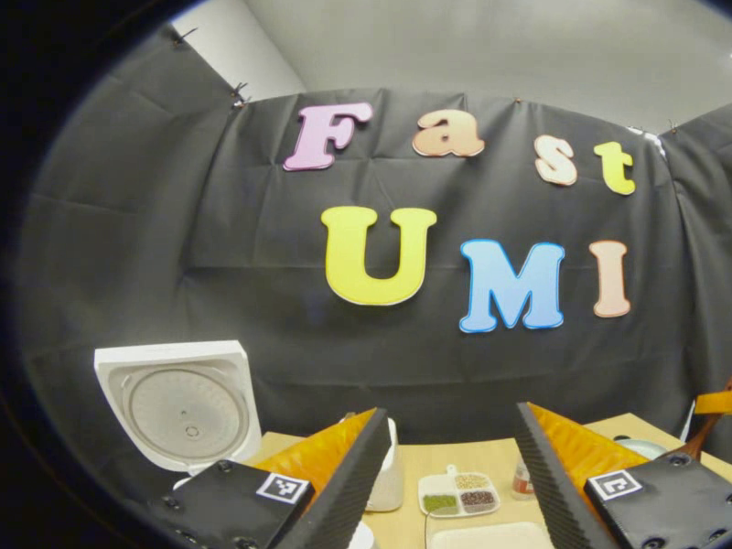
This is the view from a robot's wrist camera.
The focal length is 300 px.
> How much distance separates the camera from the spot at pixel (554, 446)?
approx. 0.080 m
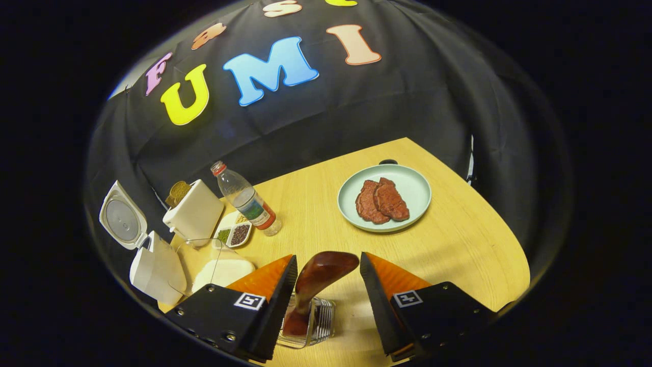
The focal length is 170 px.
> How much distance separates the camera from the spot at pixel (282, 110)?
approx. 0.570 m
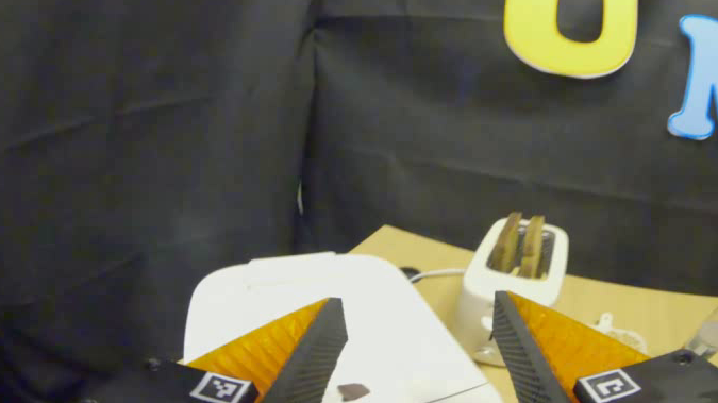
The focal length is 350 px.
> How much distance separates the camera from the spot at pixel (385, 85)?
approx. 0.808 m
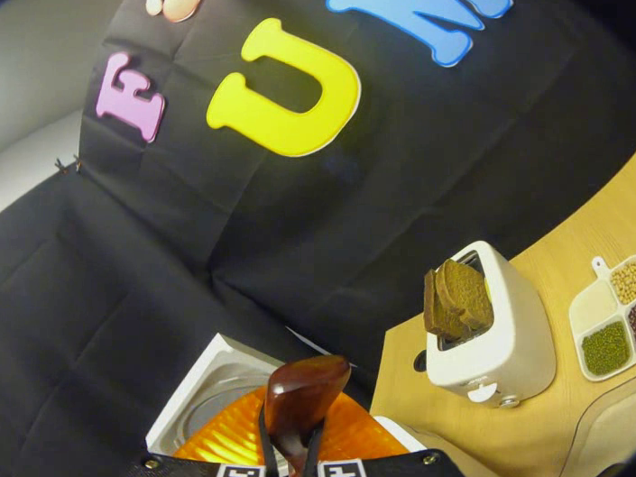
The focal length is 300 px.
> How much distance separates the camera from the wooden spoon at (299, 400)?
approx. 0.082 m
